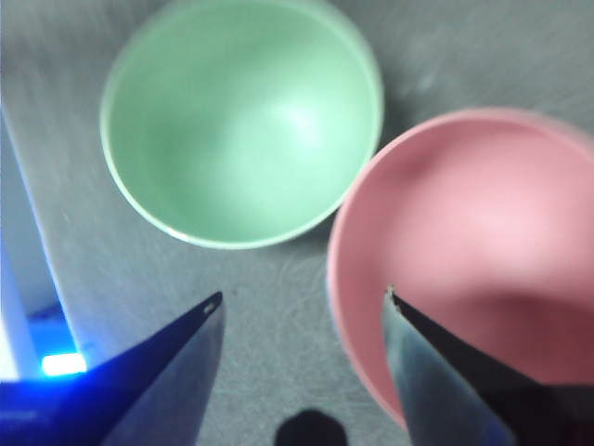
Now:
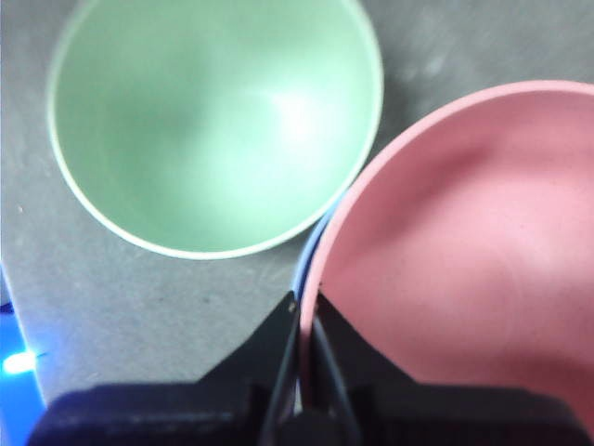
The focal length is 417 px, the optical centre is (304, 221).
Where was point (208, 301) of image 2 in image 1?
[236, 293]
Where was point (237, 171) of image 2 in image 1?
[257, 178]
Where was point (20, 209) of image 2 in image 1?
[67, 218]
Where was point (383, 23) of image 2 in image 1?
[380, 49]
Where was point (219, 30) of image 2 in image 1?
[240, 58]
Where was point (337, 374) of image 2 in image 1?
on the gripper
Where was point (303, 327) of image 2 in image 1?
moved
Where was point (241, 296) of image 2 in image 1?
[265, 288]
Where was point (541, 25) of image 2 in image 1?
[516, 46]
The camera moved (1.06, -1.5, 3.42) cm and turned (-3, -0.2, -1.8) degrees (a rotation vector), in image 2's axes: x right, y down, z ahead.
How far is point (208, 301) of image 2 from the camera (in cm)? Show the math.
Same point in image 1: (236, 293)
Lens distortion: small
With the camera's turn undone = (236, 293) rotated by (3, 0.2, 1.8) degrees = (236, 269)
Disparity in y = 269 - 301 = -32 px
Pixels from centre = 269 - 221 = 48 px
Depth = (focal length * move down - pixels from centre * move ahead) / disparity = (417 * (-1.5) - 48 * 3.42) / (-32) = (-625.5 - 164.16) / (-32) = -789.66 / (-32) = 24.7 cm
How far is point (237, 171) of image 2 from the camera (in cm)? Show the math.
Same point in image 1: (257, 178)
Lens distortion: small
With the camera's turn undone = (257, 178) rotated by (3, 0.2, 1.8) degrees = (260, 154)
Disparity in x = 260 - 237 = 23 px
Pixels from centre = 260 - 304 = -44 px
Depth = (focal length * move right - pixels from centre * move ahead) / disparity = (417 * 1.06 - (-44) * 3.42) / 23 = (442.02 - (-150.48)) / 23 = 592.5 / 23 = 25.8 cm
